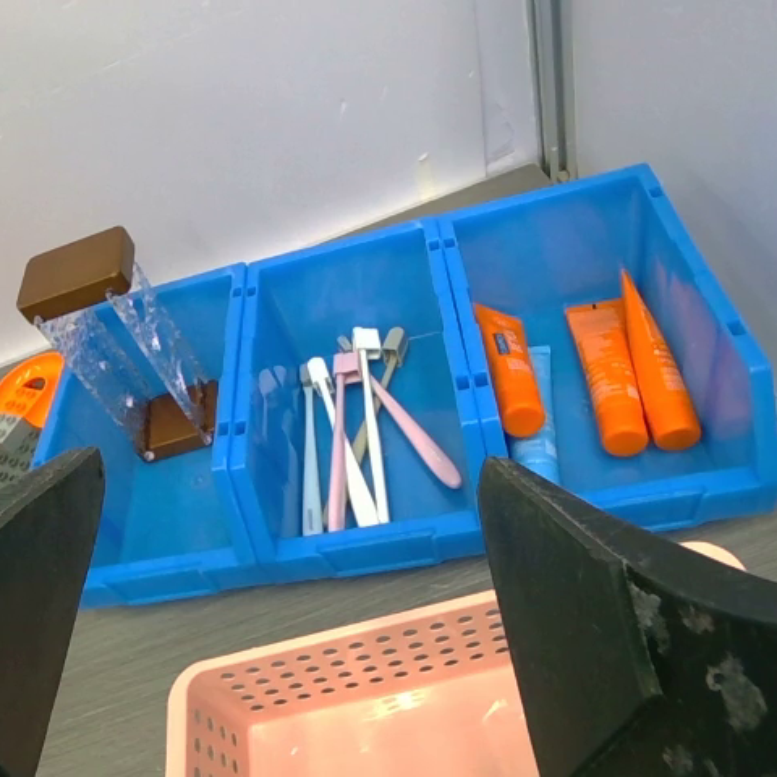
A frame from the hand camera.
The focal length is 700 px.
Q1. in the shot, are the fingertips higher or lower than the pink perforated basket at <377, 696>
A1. higher

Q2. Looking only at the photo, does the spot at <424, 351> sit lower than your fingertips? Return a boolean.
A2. false

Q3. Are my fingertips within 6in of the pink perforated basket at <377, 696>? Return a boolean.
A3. false

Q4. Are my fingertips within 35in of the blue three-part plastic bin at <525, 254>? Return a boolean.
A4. true

